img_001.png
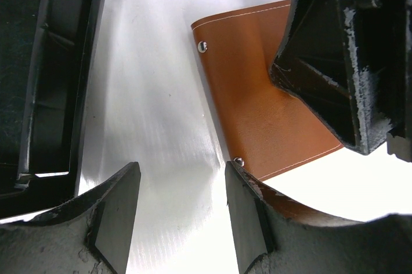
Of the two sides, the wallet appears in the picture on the right.
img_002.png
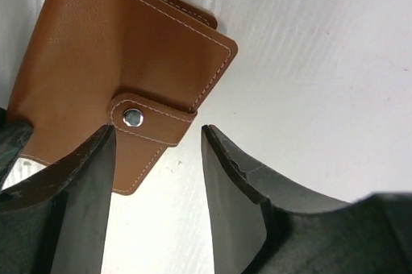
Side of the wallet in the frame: left.
